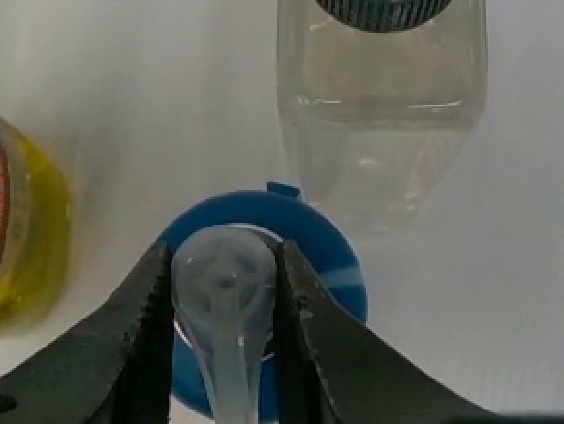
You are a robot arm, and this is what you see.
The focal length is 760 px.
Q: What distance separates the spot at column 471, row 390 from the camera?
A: 0.305 m
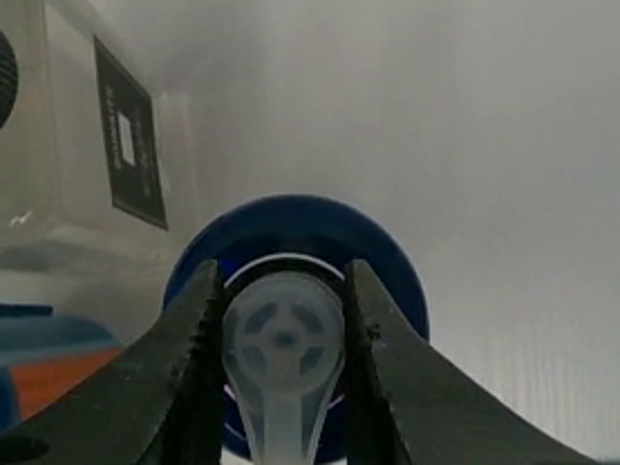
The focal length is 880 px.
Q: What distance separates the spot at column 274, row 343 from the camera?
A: 0.130 m
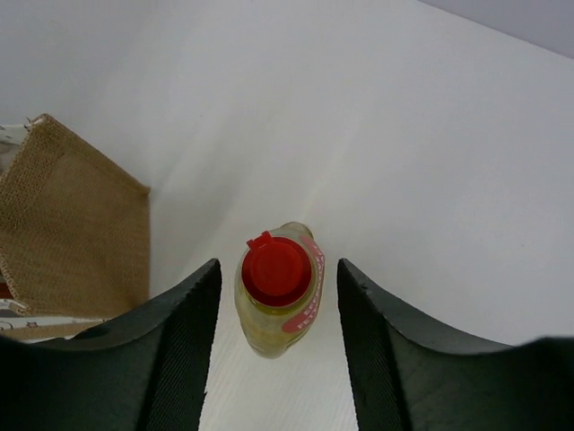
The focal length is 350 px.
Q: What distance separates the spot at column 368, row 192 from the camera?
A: 0.359 m
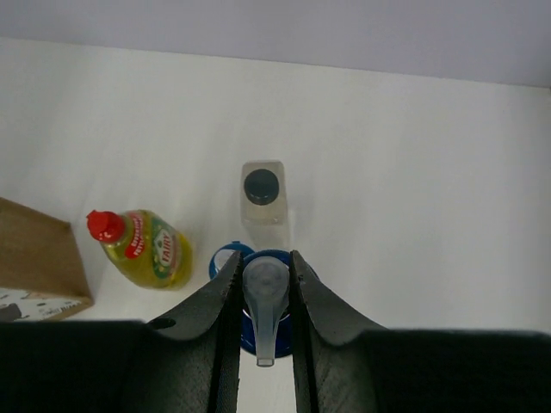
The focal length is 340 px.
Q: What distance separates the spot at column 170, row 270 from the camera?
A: 0.425 m
